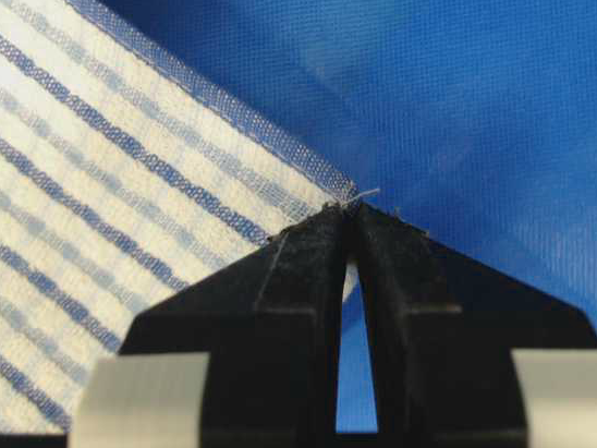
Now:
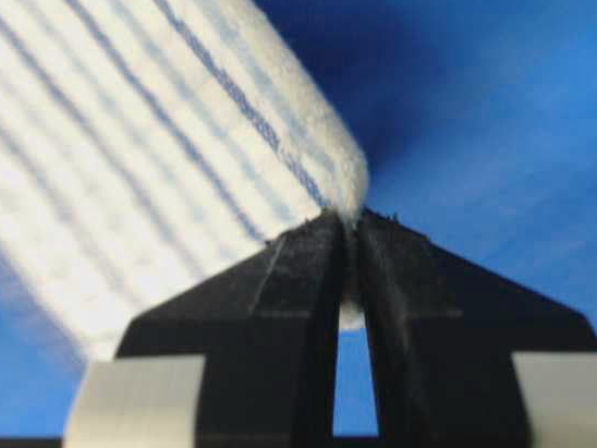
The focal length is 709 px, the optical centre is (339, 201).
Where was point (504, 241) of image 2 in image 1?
out of view
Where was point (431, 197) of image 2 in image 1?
out of view
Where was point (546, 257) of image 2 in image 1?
out of view
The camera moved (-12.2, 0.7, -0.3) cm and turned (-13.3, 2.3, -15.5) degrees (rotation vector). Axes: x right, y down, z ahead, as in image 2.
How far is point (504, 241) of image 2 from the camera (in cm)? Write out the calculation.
Match in image 1: out of view, so can't triangulate
Depth by eye ~ 22.6 cm
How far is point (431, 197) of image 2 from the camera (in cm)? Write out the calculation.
Match in image 1: out of view, so can't triangulate
Depth by eye ~ 22.4 cm
